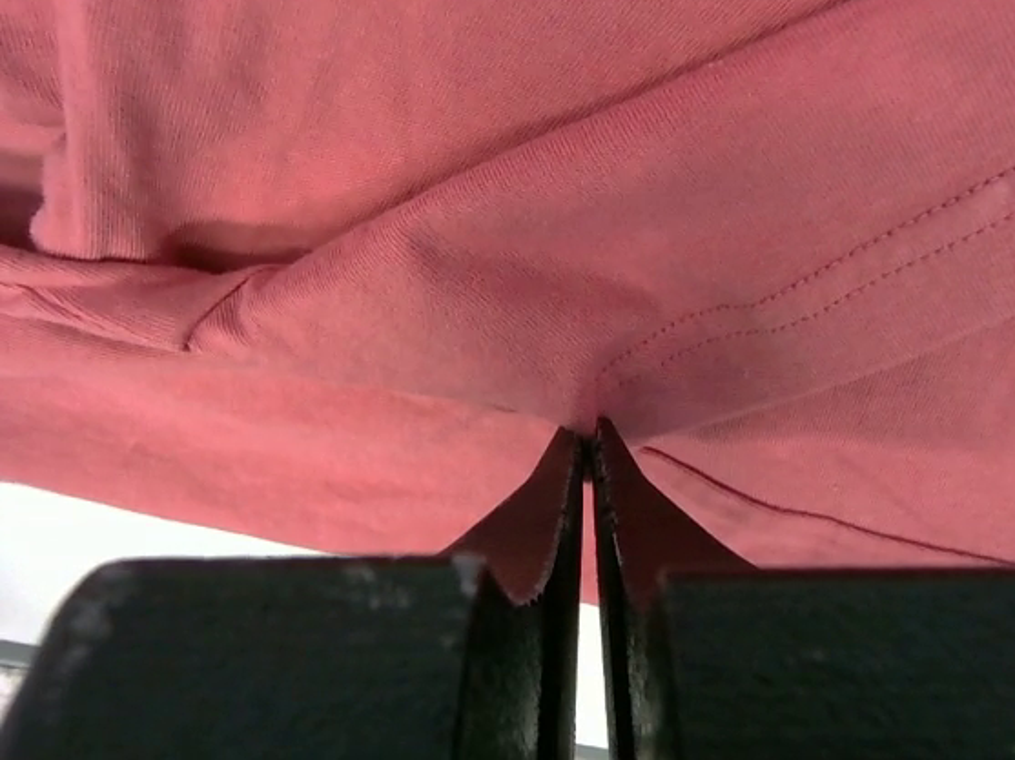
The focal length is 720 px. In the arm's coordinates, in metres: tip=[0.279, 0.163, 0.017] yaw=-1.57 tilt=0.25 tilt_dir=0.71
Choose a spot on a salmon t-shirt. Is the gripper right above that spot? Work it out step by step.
Salmon t-shirt: pixel (394, 181)
Spot straight below the gripper: (593, 409)
Gap right in the picture ~ -0.035 m
Gap up in the picture ~ 0.050 m
Picture right, in the arm's axes = (cos(yaw), sin(yaw)) = (cos(-1.57), sin(-1.57)) = (0.001, -1.000)
Picture up, in the arm's axes = (-sin(yaw), cos(yaw)) = (1.000, 0.001)
Move = gap right * picture right + gap up * picture up = -0.035 * (0.001, -1.000) + 0.050 * (1.000, 0.001) = (0.050, 0.035) m
New position = tip + move = (0.279, 0.163) + (0.050, 0.035) = (0.329, 0.198) m
Length of the move = sqrt(0.050**2 + 0.035**2) = 0.061 m
Lined up (within 0.02 m)? 0.061 >= 0.02, so no
